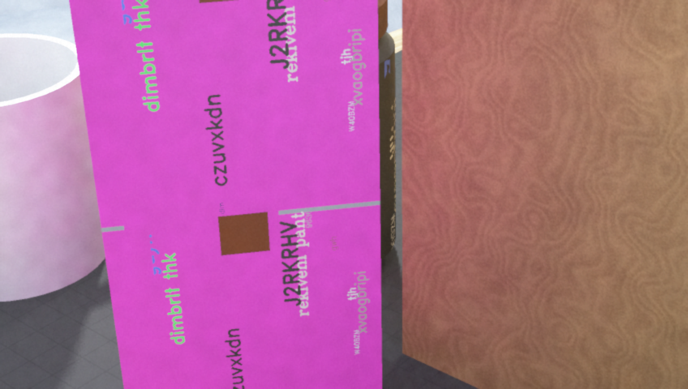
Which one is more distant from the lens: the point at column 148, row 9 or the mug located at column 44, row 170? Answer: mug located at column 44, row 170
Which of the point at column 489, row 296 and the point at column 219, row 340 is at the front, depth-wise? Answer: point at column 219, row 340
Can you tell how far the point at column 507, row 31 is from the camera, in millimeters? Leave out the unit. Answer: 312
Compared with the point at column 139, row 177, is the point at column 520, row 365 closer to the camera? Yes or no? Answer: no
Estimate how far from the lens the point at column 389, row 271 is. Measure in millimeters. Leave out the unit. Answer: 434
